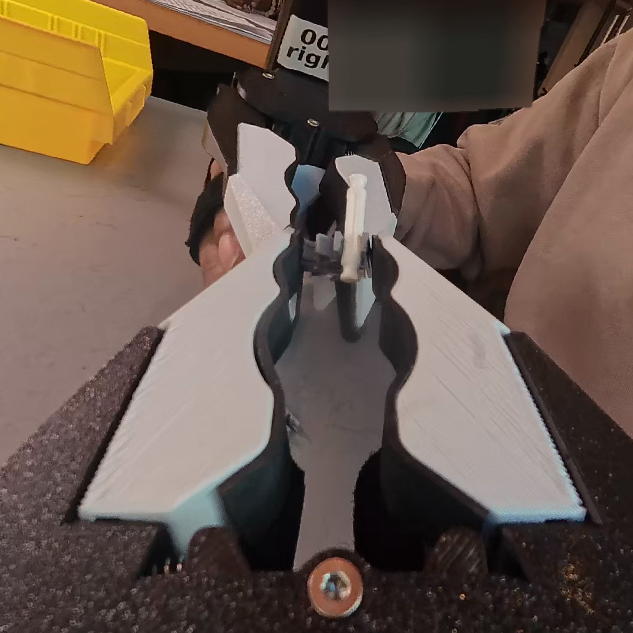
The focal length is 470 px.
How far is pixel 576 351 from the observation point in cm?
26.5

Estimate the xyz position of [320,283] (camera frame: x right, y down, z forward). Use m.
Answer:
(0.003, -0.016, 0.217)

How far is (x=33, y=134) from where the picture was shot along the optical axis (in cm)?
39.8

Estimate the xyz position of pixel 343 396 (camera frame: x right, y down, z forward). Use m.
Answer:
(0.018, 0.046, 0.282)

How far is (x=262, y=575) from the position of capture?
56 millimetres

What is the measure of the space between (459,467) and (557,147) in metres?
0.354

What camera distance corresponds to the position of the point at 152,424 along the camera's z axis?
3.09 inches

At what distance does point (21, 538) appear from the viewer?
65 millimetres

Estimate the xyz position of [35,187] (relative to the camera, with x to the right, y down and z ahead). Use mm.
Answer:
(-211, -99, 366)

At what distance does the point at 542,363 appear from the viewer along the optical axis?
8.7 centimetres

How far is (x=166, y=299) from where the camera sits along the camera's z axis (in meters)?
0.305

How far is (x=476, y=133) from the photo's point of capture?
0.402m

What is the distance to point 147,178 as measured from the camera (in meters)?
0.441

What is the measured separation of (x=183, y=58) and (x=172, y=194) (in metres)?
0.340

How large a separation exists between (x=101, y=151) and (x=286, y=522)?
1.308 ft
